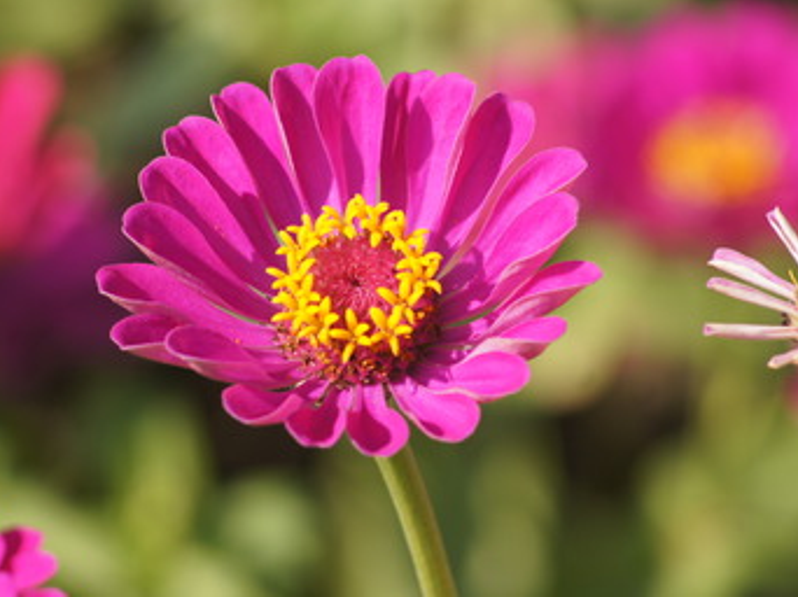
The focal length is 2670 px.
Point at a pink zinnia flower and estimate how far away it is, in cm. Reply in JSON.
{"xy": [351, 255], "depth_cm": 34.1}
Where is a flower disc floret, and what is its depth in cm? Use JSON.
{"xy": [353, 292], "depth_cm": 34.1}
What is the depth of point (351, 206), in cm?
33.4
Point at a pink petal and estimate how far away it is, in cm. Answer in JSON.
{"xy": [171, 299], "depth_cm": 31.8}
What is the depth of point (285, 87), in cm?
32.5
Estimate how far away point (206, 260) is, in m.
0.326
